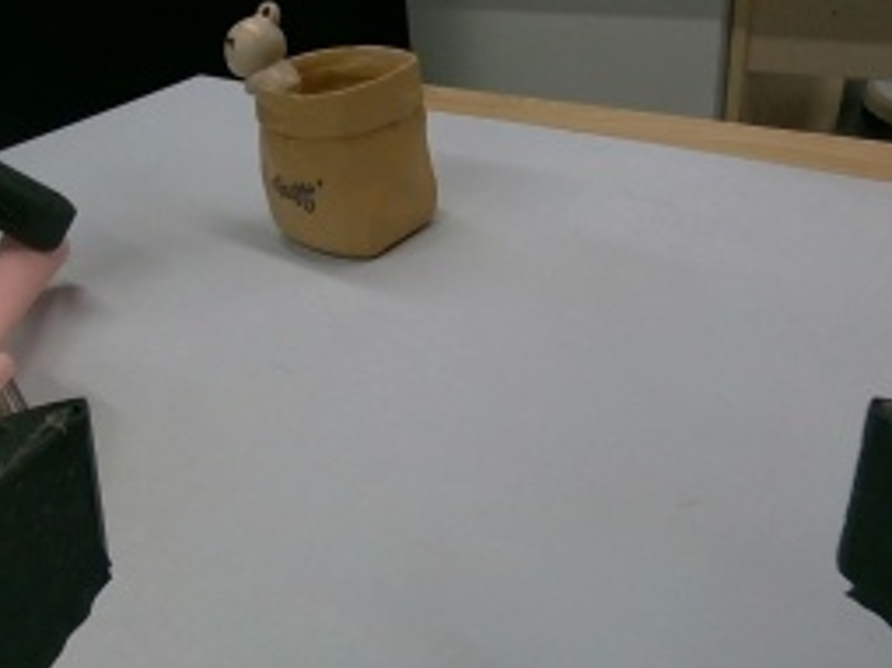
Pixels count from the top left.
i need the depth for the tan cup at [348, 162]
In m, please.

About 0.322 metres

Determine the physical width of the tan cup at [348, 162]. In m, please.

About 0.072 metres

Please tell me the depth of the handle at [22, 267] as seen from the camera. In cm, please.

About 33.5 centimetres

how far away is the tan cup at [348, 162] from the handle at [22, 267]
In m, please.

About 0.152 metres

